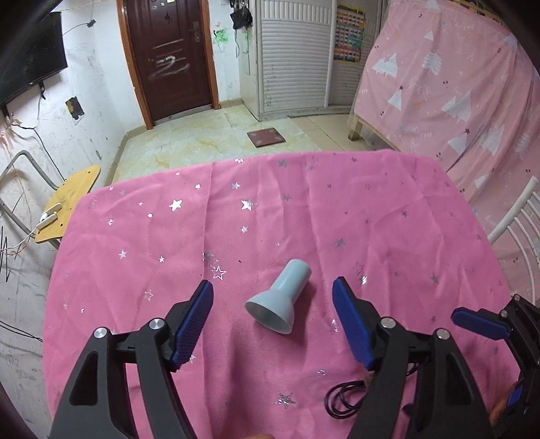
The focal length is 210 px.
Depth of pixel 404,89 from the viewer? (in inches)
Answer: Pixel 404,89 sits about 36.4 inches away.
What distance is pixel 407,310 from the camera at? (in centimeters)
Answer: Somewhere near 13.5 centimeters.
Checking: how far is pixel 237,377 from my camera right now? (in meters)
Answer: It's about 0.112 meters away.
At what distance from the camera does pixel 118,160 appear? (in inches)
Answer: About 62.2 inches from the camera.
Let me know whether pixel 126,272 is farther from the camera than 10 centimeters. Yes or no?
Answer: Yes
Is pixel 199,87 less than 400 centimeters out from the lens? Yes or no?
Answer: Yes
